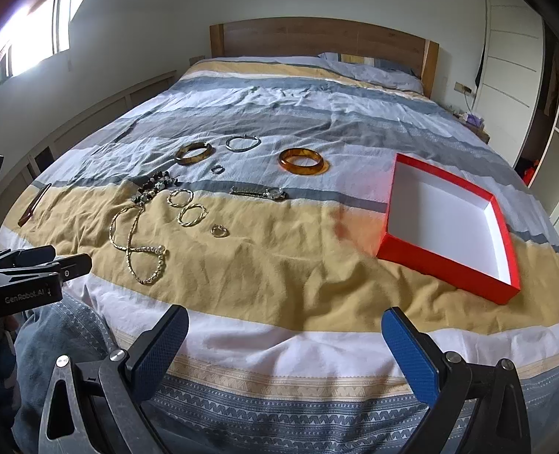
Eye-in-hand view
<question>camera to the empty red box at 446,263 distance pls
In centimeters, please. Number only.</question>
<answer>18.4</answer>
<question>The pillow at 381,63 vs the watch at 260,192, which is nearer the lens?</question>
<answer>watch</answer>
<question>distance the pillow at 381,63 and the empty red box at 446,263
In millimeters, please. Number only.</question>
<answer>1738</answer>
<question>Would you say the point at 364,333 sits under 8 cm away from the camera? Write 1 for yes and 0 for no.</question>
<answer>0</answer>
